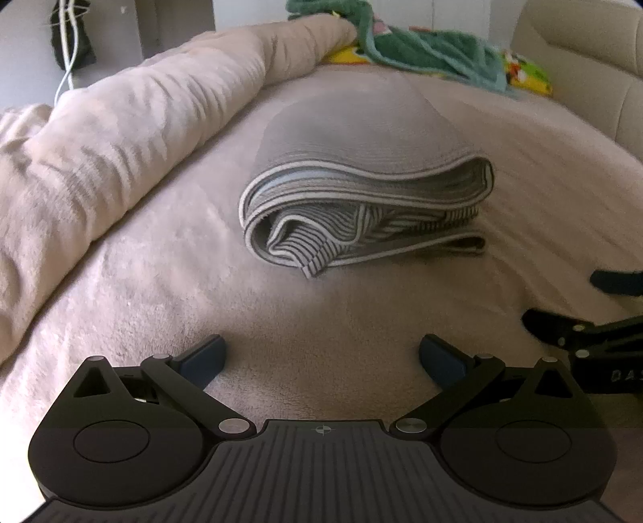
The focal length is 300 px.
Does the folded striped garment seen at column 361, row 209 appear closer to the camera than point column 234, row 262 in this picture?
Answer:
Yes.
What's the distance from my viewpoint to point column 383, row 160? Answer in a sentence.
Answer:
Along the camera's viewing axis, point column 383, row 160 is 165 mm out.
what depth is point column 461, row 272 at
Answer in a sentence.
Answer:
From the lens, point column 461, row 272 is about 179 mm away.
